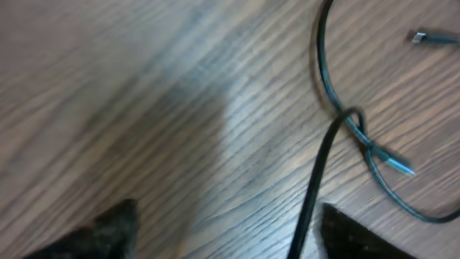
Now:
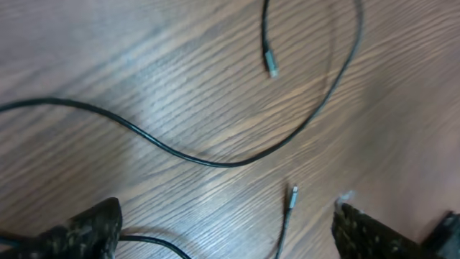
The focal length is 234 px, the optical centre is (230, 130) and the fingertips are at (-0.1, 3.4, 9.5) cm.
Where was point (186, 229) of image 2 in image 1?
out of view
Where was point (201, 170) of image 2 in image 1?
[284, 204]
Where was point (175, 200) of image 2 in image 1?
[252, 246]
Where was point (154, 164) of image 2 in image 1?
[219, 202]
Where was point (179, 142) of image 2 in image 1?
[248, 170]
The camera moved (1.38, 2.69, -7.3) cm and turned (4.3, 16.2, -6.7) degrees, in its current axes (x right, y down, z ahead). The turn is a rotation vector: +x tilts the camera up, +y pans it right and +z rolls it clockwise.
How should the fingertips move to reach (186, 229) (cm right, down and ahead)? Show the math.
Match in image 1: out of view, so can't triangulate
Estimated depth ≈ 24.2 cm
Right of the camera ≈ -4.6 cm
Down from the camera ≈ 10.4 cm
Offset = (right, down, depth) - fingertips = (-4.6, 10.4, 24.2) - (-0.1, 3.4, 9.5) = (-4.5, 7.0, 14.7) cm
Between the fingers? no
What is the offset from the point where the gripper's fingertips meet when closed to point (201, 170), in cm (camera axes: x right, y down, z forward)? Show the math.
Match in image 1: (284, 204)
Lens distortion: small
With the camera's turn undone = (284, 204) rotated by (-4.3, -16.2, 6.7) degrees = (207, 224)
Disparity in y = 224 - 170 = 54 px
Pixels from centre = 224 - 130 = 94 px
Depth = (focal length × move down - pixels from centre × move ahead) / disparity = (234 × 2.69 - 94 × (-7.3)) / 54 = (629.46 - (-686.2)) / 54 = 1315.66 / 54 = 24.4 cm
Right of the camera = (x - centre x) × depth / focal length = (201 - 230) × 24.4 / 234 = -3.0 cm
Down from the camera = (y - centre y) × depth / focal length = (170 - 130) × 24.4 / 234 = 4.2 cm
Offset = (right, down, depth) - fingertips = (-3.0, 4.2, 24.4) - (-0.1, 3.4, 9.5) = (-2.9, 0.8, 14.9) cm
Between the fingers? no
